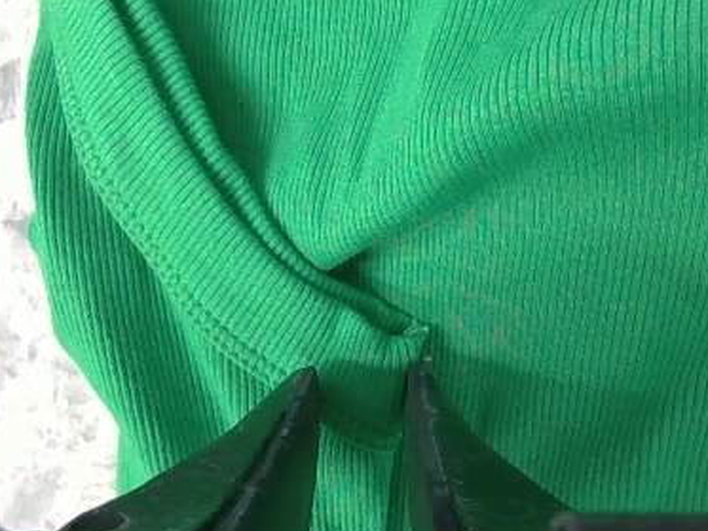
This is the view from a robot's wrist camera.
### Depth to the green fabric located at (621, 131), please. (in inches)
4.4 in

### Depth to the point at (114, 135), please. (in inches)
5.9 in

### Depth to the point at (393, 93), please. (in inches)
5.4 in

